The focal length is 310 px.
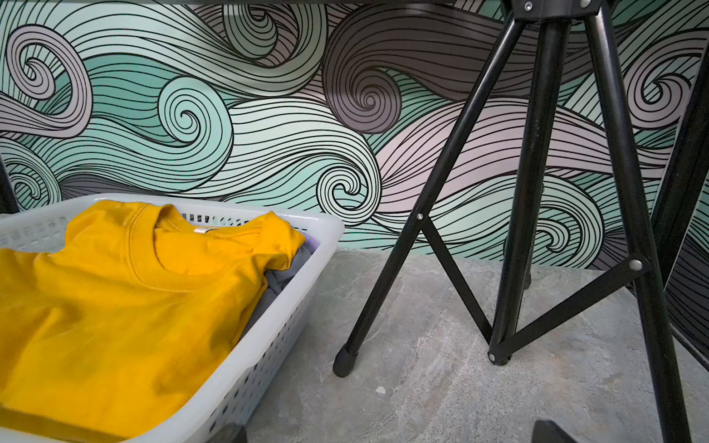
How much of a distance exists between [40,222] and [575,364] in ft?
1.937

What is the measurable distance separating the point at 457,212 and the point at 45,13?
729mm

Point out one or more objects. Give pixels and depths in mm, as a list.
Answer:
- yellow shirt (106, 319): 262 mm
- basket (323, 245): 294 mm
- tripod (535, 178): 213 mm

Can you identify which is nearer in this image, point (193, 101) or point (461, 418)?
point (461, 418)

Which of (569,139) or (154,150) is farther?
(154,150)

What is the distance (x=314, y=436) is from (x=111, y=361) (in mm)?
144

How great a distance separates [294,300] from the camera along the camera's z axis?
215mm

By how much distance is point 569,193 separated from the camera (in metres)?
0.440

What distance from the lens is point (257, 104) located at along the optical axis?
50.8cm

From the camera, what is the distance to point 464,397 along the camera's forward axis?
26.0 cm

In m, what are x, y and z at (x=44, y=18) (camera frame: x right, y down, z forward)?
(-0.497, -0.306, 0.530)

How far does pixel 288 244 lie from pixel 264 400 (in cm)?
13.2

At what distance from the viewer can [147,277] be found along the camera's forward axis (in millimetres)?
323

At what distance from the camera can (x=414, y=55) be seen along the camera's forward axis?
16.67 inches

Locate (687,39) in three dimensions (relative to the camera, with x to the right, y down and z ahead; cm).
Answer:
(41.7, -21.2, 34.0)

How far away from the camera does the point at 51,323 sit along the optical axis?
255 millimetres

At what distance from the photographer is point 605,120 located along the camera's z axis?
0.549ft

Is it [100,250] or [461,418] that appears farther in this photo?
[100,250]
